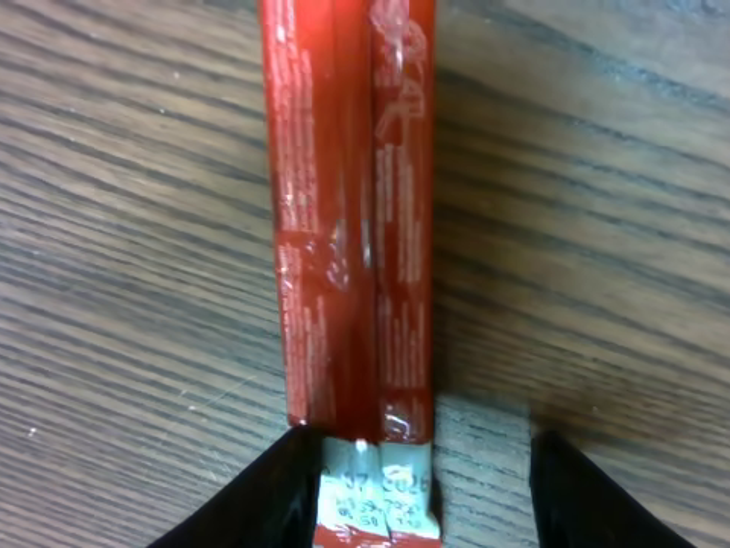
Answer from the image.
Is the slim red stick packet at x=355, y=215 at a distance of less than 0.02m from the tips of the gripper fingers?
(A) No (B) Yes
A
